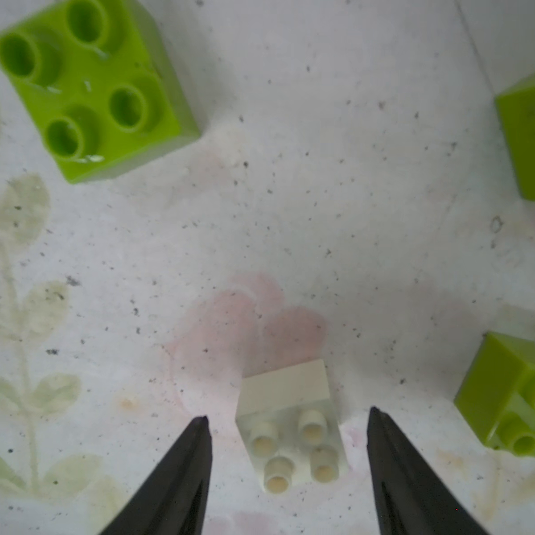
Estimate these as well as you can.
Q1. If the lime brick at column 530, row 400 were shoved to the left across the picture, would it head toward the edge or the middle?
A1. the middle

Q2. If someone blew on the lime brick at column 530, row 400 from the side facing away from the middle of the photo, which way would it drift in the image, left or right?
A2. left

